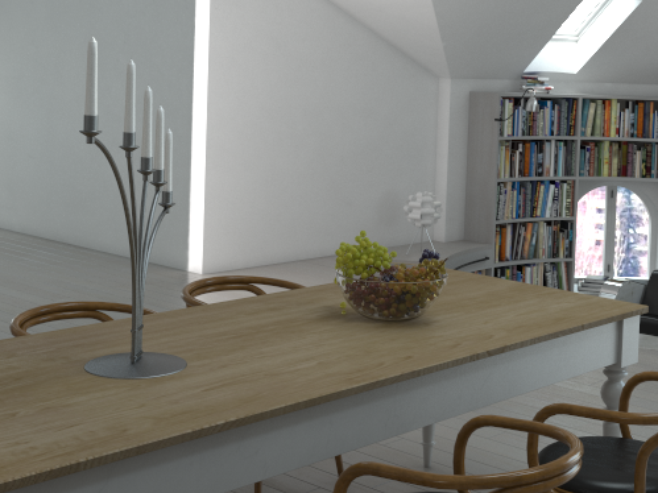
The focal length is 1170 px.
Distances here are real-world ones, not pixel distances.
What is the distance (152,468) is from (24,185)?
26.7 feet

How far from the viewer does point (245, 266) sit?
9.10 m

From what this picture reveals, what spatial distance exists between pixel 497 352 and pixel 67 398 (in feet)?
4.10

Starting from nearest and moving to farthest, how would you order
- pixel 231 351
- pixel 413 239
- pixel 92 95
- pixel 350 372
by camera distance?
pixel 92 95 → pixel 350 372 → pixel 231 351 → pixel 413 239

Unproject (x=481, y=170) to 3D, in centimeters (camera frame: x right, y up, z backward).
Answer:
(138, 68, -1048)

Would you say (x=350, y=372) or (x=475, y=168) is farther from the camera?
(x=475, y=168)

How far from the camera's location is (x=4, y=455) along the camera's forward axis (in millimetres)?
2551

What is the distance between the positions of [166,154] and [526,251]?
7.71 metres

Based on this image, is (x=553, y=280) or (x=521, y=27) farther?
(x=553, y=280)

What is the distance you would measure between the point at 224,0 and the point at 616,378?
5.32 metres

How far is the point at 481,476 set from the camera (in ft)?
8.72

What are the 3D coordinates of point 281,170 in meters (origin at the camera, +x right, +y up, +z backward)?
(-0.37, 0.59, -9.22)

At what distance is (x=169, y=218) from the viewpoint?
9044mm

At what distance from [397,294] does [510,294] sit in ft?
2.53

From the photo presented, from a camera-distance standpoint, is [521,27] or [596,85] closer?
[521,27]

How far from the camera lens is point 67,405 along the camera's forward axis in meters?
2.89

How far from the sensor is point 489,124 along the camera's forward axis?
10.4 m

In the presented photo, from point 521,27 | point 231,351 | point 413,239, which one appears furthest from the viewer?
point 413,239

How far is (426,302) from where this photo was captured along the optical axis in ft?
12.1

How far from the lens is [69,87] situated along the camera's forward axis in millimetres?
9872

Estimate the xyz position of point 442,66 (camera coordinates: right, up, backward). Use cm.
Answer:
(98, 156, -1004)

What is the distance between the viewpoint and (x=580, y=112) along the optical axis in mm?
10715

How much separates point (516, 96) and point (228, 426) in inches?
332
